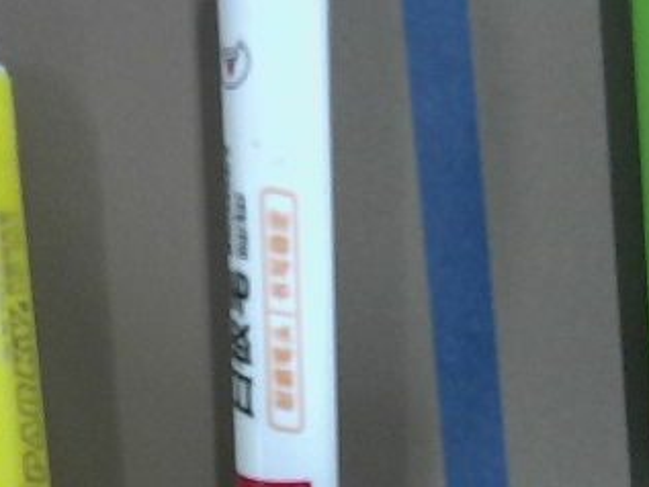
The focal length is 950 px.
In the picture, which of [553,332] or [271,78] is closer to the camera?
[271,78]

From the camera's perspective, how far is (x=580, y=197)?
0.152 metres

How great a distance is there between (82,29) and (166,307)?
0.043m

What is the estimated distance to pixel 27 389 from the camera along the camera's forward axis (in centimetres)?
13.3

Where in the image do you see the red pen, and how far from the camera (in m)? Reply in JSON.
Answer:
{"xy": [279, 355], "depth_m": 0.132}

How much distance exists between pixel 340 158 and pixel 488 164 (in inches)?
0.90

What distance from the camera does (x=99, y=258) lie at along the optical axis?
0.468 ft

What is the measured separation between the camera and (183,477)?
5.74 inches

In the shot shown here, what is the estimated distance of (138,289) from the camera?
14.4 centimetres

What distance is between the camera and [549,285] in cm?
15.2

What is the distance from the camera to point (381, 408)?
0.491 feet

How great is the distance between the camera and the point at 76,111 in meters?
0.141

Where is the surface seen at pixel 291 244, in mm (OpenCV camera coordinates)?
(-5, 0, 132)

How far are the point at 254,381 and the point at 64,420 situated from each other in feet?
0.108

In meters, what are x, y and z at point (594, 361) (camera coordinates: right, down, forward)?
(0.043, 0.019, 0.153)

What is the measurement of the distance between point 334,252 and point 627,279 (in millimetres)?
46
